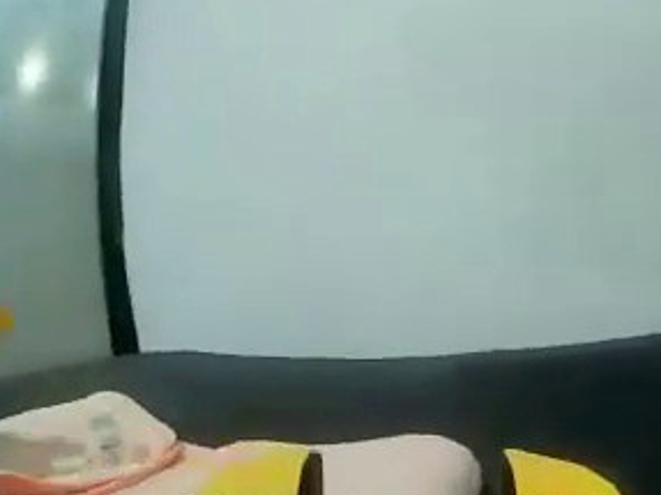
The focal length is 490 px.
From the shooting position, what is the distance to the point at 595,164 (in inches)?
20.03

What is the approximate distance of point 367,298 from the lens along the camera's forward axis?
0.710 metres

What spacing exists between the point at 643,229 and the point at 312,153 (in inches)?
19.32

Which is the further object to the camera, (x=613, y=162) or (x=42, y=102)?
(x=42, y=102)

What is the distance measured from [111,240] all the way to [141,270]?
0.125 m

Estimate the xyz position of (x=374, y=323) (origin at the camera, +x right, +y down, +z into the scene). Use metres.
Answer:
(0.063, 0.112, 0.708)

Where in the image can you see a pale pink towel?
(77, 452)

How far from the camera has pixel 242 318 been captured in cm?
87.3

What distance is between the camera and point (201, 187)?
2.994ft

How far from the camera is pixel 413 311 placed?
0.669 metres

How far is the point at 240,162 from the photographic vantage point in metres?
0.845

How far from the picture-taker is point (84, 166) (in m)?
1.086

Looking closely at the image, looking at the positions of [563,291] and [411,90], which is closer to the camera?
[563,291]

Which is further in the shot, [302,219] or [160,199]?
[160,199]

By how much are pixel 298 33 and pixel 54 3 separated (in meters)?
0.762

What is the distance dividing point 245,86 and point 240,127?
0.246 feet

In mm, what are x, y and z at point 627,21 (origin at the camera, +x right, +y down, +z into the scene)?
(348, -277, 462)

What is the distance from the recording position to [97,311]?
1.092m
